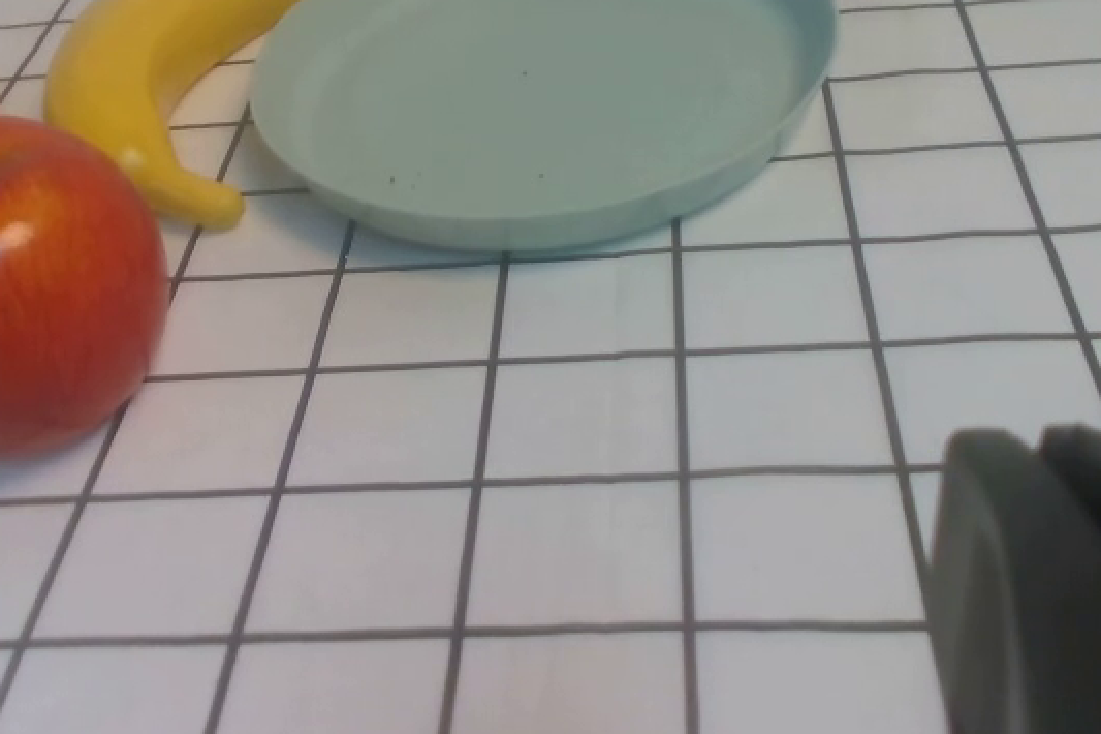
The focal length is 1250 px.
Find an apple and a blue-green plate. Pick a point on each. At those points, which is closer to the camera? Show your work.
Apple: at (17, 288), depth ≈ 28.2 cm
Blue-green plate: at (544, 81), depth ≈ 40.9 cm
Comparison: 28.2 < 40.9
Closer: apple
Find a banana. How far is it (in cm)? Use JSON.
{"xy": [172, 27], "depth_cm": 41.5}
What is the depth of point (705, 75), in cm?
39.8
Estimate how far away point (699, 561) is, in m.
0.27
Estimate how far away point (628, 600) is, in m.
0.26
